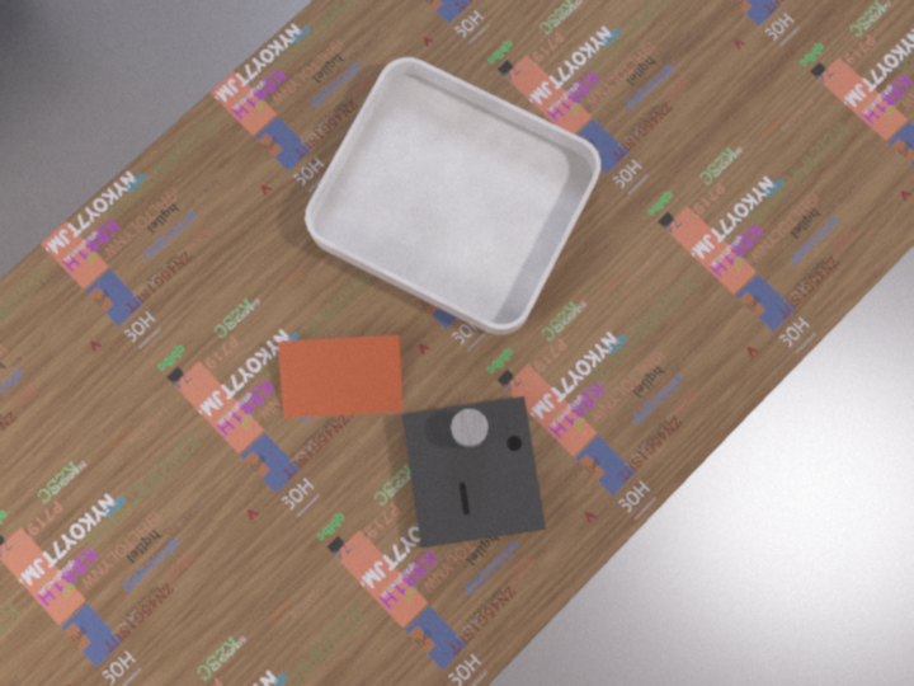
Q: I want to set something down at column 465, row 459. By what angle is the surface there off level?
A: 0 degrees.
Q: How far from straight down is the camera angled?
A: 10 degrees.
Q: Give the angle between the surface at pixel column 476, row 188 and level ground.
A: 0 degrees.
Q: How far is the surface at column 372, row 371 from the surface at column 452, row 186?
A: 23 centimetres.
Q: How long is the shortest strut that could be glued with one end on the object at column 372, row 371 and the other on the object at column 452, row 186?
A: 5 centimetres.
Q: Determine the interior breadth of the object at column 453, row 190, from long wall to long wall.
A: 23 centimetres.
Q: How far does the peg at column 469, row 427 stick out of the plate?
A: 3 centimetres.
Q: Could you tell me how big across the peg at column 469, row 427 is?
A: 4 centimetres.
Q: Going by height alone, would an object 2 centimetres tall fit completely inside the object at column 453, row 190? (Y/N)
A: Y.
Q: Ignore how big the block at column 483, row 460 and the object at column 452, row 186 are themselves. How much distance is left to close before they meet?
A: 7 centimetres.
